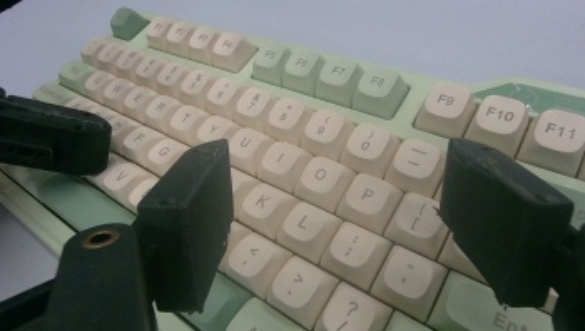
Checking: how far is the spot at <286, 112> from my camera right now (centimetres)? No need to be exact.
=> 15 cm
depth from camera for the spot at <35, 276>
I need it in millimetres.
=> 174 mm
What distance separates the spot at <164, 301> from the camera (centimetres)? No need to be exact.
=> 7 cm
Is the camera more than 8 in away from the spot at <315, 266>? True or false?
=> False
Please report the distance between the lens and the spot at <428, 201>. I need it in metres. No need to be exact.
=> 0.12 m
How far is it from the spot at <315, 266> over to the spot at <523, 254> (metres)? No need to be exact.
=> 0.07 m
